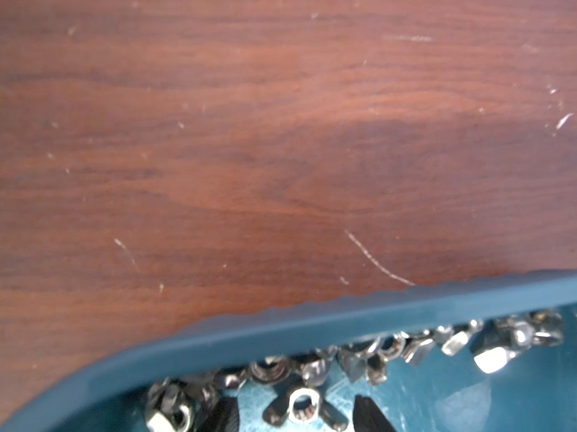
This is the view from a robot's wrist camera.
L/R offset from the jaws to the dark teal storage box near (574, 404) - 0.150 metres right
forward TCP travel left to the dark teal storage box - 0.028 metres
